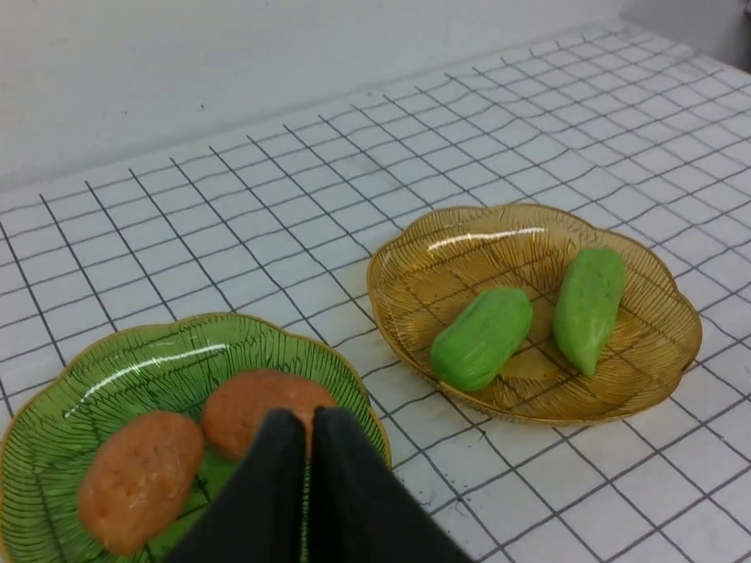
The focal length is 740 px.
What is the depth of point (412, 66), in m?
0.961
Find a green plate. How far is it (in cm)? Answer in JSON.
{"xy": [158, 365], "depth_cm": 55.0}
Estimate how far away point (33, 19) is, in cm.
67.1
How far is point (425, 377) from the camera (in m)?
0.531
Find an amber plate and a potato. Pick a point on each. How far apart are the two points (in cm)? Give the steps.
Amber plate: pixel (467, 249), depth ≈ 67.2 cm
Potato: pixel (136, 486), depth ≈ 42.8 cm
Offset across the image ≈ 28.8 cm
Depth offset = 67.2 - 42.8 = 24.4 cm
Distance = √(offset across the image² + depth offset²) = √(28.8² + 24.4²) = 37.7 cm
